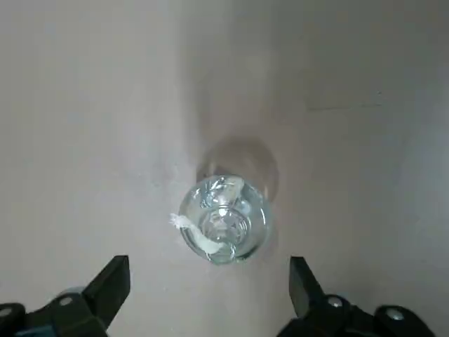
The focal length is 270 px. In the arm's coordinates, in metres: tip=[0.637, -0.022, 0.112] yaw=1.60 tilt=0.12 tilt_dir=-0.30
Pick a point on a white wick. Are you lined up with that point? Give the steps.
White wick: at (203, 242)
Where the gripper would land: (216, 233)
Error right in the image: about -0.009 m
Error up in the image: about -0.004 m
Image right, in the arm's axes = (cos(yaw), sin(yaw)) = (cos(1.60), sin(1.60)) = (-0.029, 1.000)
Image up, in the arm's axes = (-sin(yaw), cos(yaw)) = (-1.000, -0.029)
Move = error right * image right + error up * image up = -0.009 * (-0.029, 1.000) + (-0.004) * (-1.000, -0.029) = (0.004, -0.009) m
Goal = tip + move = (0.637, -0.022) + (0.004, -0.009) = (0.641, -0.031) m
Length of the move = sqrt(0.004^2 + (-0.009)^2) = 0.010 m
Lined up (within 0.02 m)? 0.010 < 0.02, so yes
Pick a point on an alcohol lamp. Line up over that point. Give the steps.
Alcohol lamp: at (224, 221)
Where the gripper would land: (216, 233)
Error right in the image: about 0.004 m
Error up in the image: about 0.001 m
Image right, in the arm's axes = (cos(yaw), sin(yaw)) = (cos(1.60), sin(1.60)) = (-0.029, 1.000)
Image up, in the arm's axes = (-sin(yaw), cos(yaw)) = (-1.000, -0.029)
Move = error right * image right + error up * image up = 0.004 * (-0.029, 1.000) + 0.001 * (-1.000, -0.029) = (-0.001, 0.004) m
Goal = tip + move = (0.637, -0.022) + (-0.001, 0.004) = (0.636, -0.018) m
Length of the move = sqrt((-0.001)^2 + 0.004^2) = 0.004 m
Already lined up (within 0.02 m)? 0.004 < 0.02, so yes
